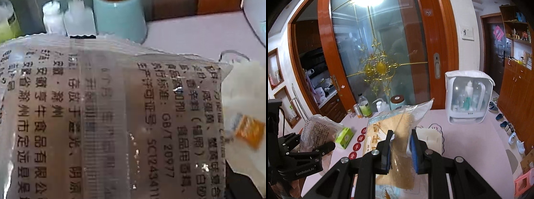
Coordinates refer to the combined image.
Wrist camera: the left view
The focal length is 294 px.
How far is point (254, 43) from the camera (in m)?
0.619
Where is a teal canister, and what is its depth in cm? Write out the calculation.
Position in the image: (117, 8)
Edge pixels: (94, 16), (142, 7)
Span in pixels = √((142 − 94)² + (16 − 7)²) = 49 px
Real span ≈ 10.1 cm
Distance from the camera = focal length × real span ÷ span in pixels = 294 × 10.1 ÷ 49 = 60.6 cm
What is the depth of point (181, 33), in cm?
66.7
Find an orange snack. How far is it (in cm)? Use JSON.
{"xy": [249, 130], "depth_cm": 44.7}
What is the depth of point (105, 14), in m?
0.582
